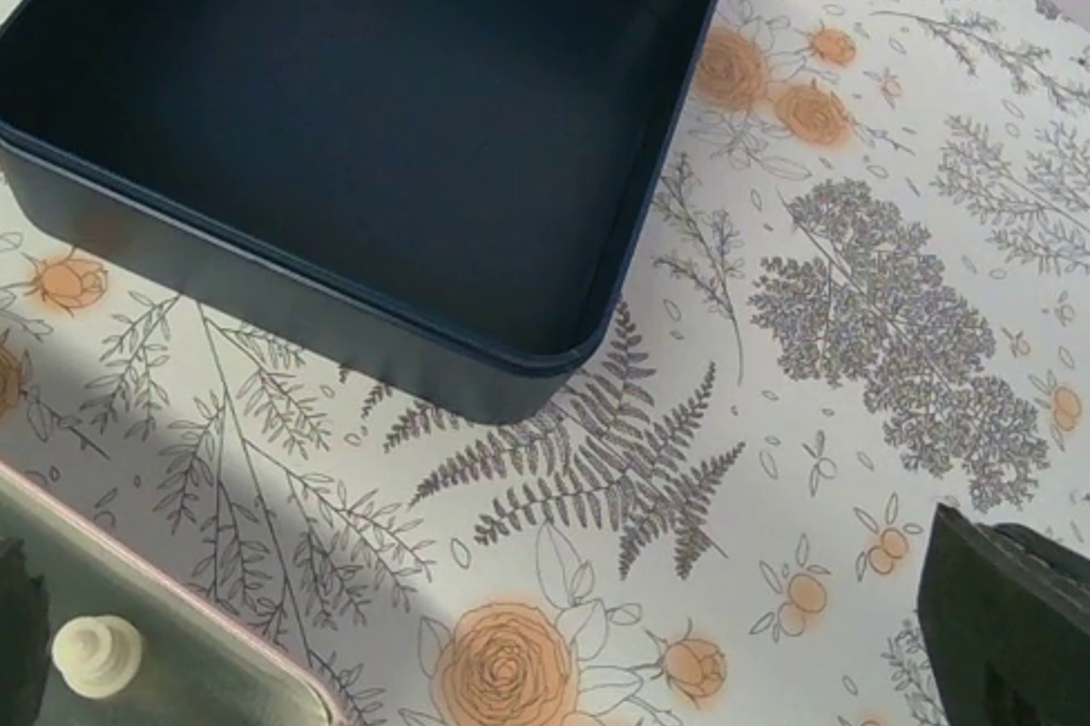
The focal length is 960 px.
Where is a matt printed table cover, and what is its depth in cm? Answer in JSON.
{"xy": [990, 304], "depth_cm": 35.9}
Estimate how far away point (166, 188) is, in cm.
31.0
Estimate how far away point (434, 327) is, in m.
0.25
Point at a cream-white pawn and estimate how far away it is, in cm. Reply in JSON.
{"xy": [94, 642], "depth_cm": 24.0}
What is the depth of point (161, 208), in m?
0.25
